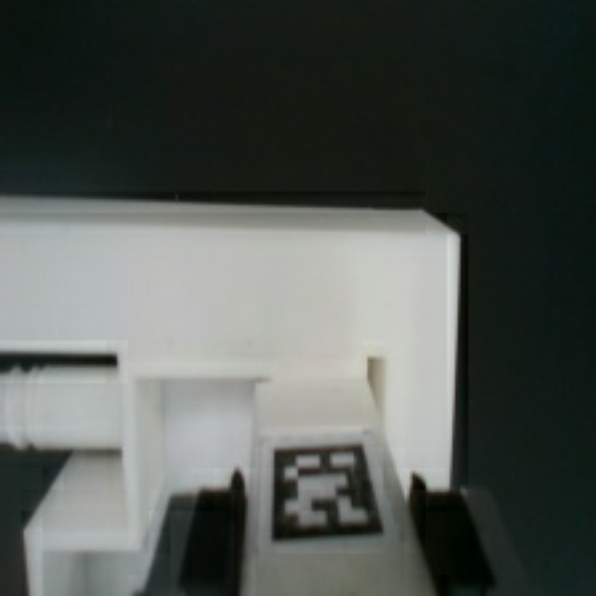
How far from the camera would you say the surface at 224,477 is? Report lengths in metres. 0.148 m.
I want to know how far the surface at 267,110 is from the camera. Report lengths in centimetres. 13.5 cm.
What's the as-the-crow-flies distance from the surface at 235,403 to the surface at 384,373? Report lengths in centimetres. 5.4 cm.
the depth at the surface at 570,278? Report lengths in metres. 0.144 m.
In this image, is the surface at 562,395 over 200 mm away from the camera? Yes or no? No.
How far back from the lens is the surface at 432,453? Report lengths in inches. 4.7 in.
